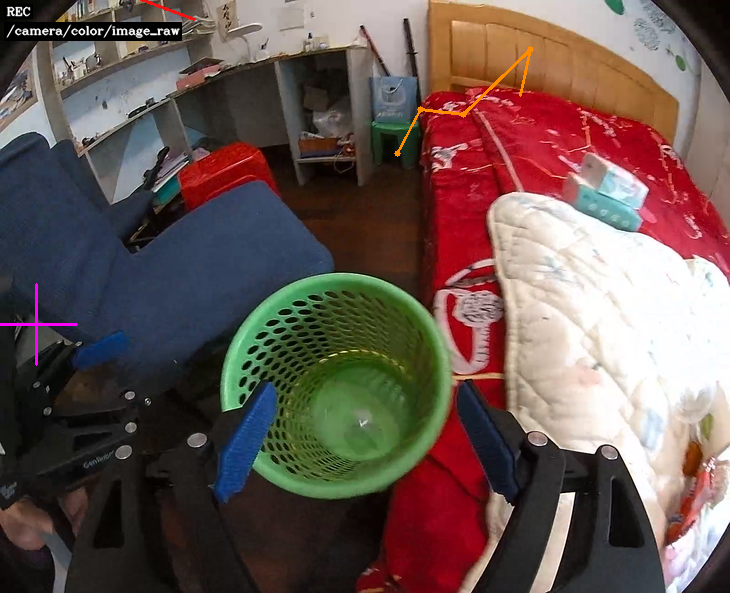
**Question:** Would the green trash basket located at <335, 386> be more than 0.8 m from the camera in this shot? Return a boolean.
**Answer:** false

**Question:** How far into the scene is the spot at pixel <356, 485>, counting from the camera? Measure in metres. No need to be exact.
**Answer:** 0.23 m

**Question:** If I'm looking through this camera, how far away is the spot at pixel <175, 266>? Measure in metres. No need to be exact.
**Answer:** 0.46 m

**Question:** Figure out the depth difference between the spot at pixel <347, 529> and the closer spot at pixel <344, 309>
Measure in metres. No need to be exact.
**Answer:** 0.12 m

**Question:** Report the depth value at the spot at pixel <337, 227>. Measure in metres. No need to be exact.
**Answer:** 1.20 m

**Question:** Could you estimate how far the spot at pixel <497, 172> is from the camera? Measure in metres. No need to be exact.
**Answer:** 0.48 m

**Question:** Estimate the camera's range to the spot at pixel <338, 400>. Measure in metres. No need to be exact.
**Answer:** 0.52 m

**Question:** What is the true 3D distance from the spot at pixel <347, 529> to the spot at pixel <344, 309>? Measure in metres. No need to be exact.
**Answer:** 0.54 m

